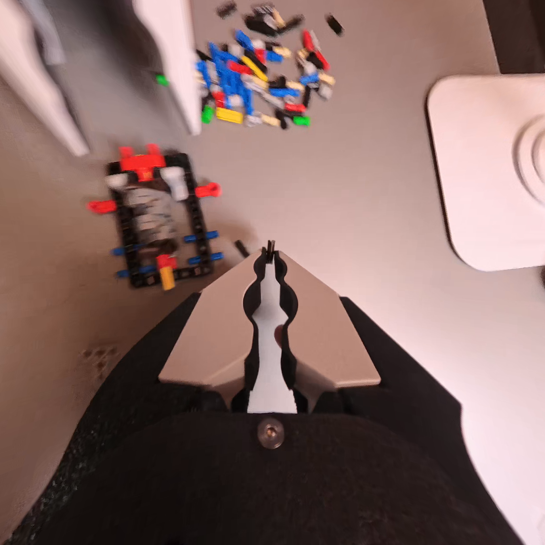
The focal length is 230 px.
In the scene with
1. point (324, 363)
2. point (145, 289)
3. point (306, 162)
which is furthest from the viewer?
point (306, 162)

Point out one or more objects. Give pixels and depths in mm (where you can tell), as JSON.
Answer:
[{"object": "small black pin", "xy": [270, 246]}, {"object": "white tray", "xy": [486, 171], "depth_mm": 195}]

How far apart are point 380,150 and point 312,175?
2.52 inches

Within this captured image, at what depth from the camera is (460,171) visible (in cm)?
19.3

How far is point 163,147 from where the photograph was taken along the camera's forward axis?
172 millimetres

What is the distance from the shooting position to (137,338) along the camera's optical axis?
159mm

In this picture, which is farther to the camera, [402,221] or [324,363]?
[402,221]

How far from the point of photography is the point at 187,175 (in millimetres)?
161

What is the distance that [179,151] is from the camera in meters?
0.173

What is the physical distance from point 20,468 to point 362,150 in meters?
0.328

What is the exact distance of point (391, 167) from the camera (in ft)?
0.624

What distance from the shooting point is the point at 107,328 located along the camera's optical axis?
6.22 inches

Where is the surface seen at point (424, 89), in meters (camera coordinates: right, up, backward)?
(0.132, 0.160, -0.199)

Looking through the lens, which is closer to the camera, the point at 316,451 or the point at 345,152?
the point at 316,451

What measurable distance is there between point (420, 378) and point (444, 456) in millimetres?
19

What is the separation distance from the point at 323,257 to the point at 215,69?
16.8 cm

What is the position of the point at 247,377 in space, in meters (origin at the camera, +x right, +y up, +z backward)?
(-0.008, -0.033, -0.073)

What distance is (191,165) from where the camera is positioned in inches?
6.78
